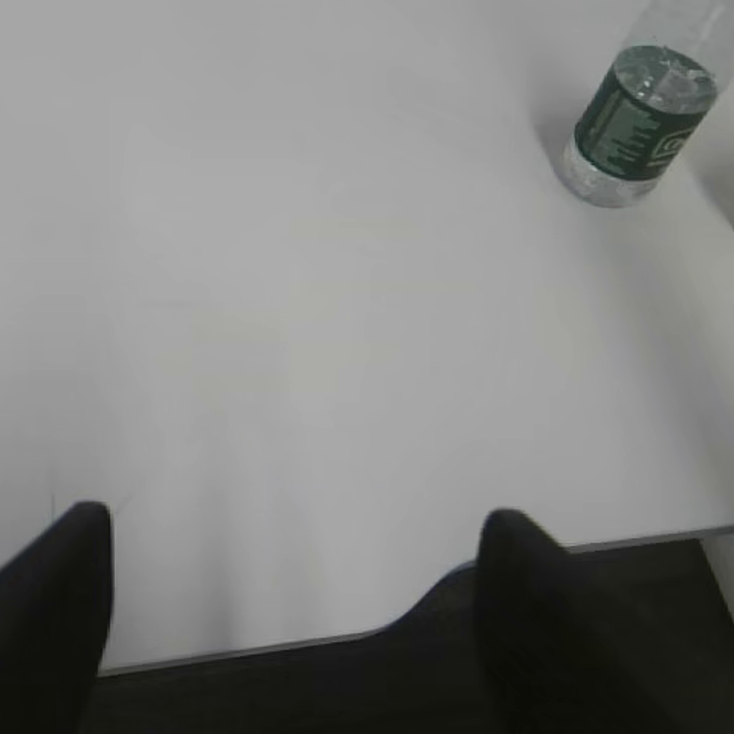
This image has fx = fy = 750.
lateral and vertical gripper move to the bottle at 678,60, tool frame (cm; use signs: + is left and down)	(-19.0, -6.8)
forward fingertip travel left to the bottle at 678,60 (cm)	30.4
